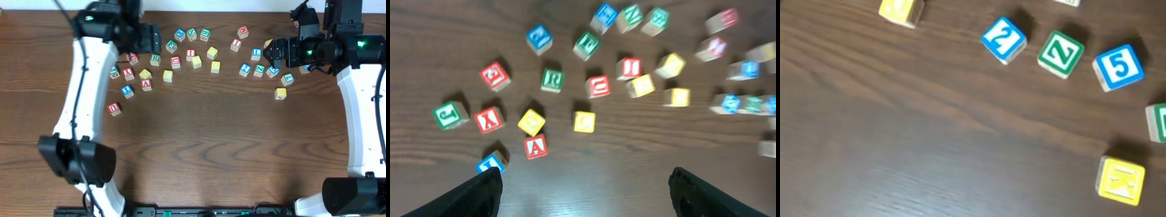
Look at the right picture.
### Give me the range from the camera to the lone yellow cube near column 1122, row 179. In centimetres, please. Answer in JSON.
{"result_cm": 30.8}

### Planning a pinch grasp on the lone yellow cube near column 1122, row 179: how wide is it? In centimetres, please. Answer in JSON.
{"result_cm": 3.3}

